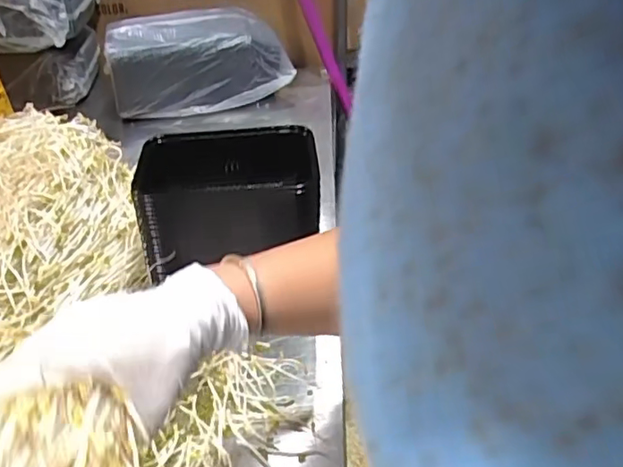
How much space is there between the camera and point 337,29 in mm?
1109

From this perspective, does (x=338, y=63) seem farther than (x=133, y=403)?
Yes

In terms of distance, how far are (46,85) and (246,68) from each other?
374 millimetres

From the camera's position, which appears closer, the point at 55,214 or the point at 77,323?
the point at 77,323

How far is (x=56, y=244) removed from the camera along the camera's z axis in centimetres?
62.8

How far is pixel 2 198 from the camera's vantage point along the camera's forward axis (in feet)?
2.092

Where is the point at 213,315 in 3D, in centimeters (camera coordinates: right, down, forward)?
(-6.0, 4.9, 34.3)

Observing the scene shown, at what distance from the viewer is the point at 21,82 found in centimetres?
98.1

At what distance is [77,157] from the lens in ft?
2.236

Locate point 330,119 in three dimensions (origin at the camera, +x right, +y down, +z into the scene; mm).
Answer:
(28, -203, 1028)

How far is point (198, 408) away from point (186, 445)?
37mm

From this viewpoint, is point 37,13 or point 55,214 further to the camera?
point 37,13

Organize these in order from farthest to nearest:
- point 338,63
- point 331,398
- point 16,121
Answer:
1. point 338,63
2. point 16,121
3. point 331,398

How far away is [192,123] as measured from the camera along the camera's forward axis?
1.011 meters

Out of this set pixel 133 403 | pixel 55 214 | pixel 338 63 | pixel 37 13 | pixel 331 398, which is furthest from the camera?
pixel 338 63

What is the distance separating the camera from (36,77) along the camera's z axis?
0.982 m

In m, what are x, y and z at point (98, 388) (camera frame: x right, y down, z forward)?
(-0.121, 0.088, 0.317)

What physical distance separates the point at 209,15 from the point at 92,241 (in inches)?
22.11

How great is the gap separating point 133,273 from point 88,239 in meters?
0.069

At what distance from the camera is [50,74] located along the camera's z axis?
98.3 centimetres

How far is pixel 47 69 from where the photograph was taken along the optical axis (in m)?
0.974

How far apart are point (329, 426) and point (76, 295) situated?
0.996ft

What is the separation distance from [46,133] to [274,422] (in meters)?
0.454
